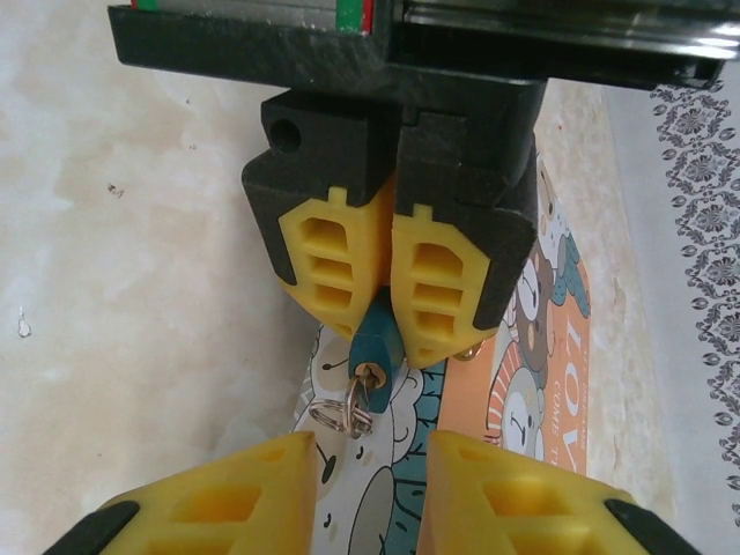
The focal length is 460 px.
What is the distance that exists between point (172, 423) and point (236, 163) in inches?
4.47

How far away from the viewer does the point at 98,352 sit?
0.510 feet

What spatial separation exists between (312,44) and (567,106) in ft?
1.583

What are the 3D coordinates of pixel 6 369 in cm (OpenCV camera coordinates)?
(-11.2, 2.7, 13.8)

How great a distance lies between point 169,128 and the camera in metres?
0.188

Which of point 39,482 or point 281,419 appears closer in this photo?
point 39,482

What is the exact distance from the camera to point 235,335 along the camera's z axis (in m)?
0.188

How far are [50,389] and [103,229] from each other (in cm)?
5.7

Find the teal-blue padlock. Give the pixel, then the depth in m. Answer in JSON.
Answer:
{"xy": [376, 343], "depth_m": 0.109}

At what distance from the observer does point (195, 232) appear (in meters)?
0.187

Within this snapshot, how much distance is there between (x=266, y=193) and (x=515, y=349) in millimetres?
105

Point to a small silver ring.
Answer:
[343, 407]

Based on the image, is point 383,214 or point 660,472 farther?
point 660,472

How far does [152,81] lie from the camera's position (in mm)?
188

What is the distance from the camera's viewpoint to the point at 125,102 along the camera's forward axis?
0.586 feet

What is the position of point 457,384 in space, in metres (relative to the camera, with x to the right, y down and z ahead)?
(0.025, 0.029, 0.130)

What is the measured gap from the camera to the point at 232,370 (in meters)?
0.185

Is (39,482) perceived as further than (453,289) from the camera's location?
Yes

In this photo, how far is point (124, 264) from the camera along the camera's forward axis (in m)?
0.166
